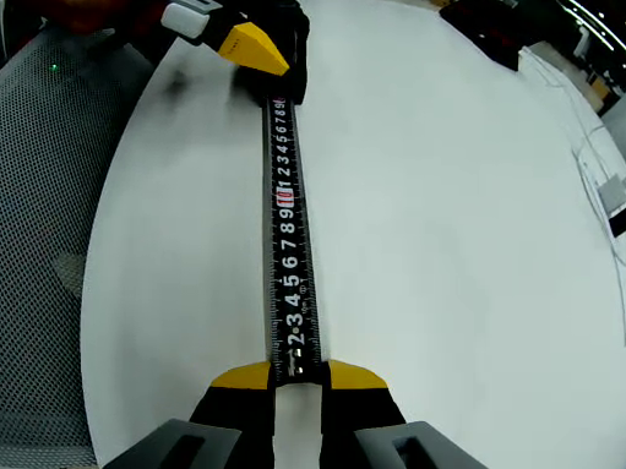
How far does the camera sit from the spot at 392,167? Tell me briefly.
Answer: Looks like 0.167 m.
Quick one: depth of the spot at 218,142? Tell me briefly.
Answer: About 0.171 m.
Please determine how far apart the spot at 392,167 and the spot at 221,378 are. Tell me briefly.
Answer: Approximately 0.158 m.
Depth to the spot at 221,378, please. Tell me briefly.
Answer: Around 0.080 m.
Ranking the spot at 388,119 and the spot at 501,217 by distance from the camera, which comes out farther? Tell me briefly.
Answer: Farther: the spot at 388,119
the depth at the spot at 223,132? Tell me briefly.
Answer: Maybe 0.175 m.
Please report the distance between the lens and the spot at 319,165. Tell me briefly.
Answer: Depth: 0.165 m.
